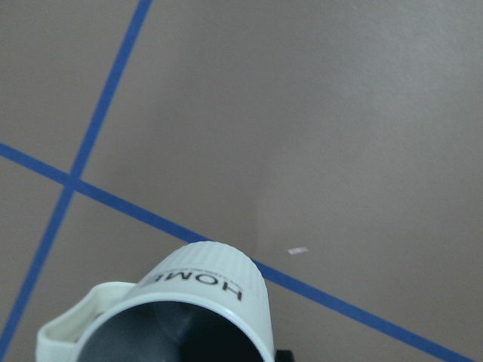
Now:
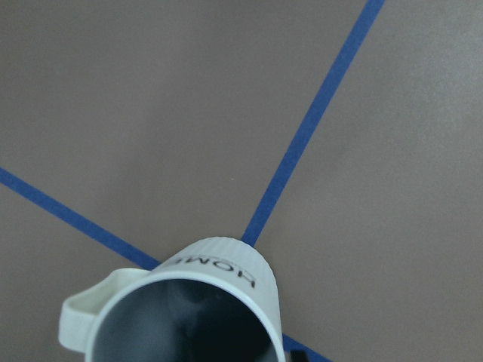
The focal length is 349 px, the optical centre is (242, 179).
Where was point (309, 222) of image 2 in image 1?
[137, 101]
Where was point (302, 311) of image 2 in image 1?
[137, 175]
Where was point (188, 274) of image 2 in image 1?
moved
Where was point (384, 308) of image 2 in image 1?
[201, 165]
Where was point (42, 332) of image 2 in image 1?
out of view
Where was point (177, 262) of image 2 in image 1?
moved
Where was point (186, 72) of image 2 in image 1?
out of view
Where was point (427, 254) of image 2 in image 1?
[230, 118]
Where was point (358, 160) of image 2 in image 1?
[171, 48]
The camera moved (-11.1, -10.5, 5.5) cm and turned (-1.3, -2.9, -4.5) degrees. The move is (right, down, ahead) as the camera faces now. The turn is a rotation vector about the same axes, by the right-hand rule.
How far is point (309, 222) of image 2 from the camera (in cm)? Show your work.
In image 1: (137, 101)
Lens distortion: small
Without the rotation = (137, 101) rotated by (1.3, 2.9, 4.5) degrees = (162, 86)
Parallax in x = 162 − 309 = -147 px
Pixels from centre = 162 − 242 = -80 px
Depth = (focal length × move right − pixels from centre × move ahead) / parallax = (349 × (-11.1) − (-80) × 5.5) / (-147) = (-3873.9 − (-440)) / (-147) = -3433.9 / (-147) = 23.4 cm
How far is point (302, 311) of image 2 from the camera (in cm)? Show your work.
In image 1: (137, 175)
Lens distortion: small
Without the rotation = (137, 175) rotated by (1.3, 2.9, 4.5) degrees = (157, 160)
Parallax in y = 160 − 311 = -151 px
Pixels from centre = 160 − 179 = -19 px
Depth = (focal length × move down − pixels from centre × move ahead) / parallax = (349 × (-10.5) − (-19) × 5.5) / (-151) = (-3664.5 − (-104.5)) / (-151) = -3560 / (-151) = 23.6 cm
